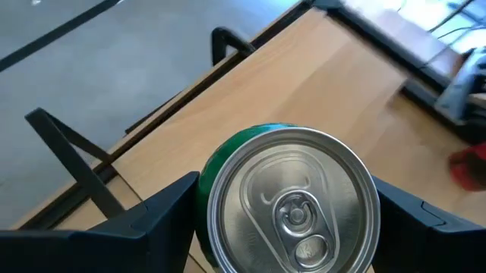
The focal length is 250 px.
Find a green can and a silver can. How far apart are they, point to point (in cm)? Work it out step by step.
Green can: at (245, 135), depth ≈ 8.5 cm
Silver can: at (294, 204), depth ≈ 7.9 cm
Gap in the image plane ≈ 2.7 cm
Depth gap = 8.5 - 7.9 = 0.6 cm
Total distance = √(gap in the image plane² + depth gap²) = √(2.7² + 0.6²) = 2.8 cm
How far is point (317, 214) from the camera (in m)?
0.08
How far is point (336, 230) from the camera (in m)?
0.08
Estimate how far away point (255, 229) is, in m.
0.08
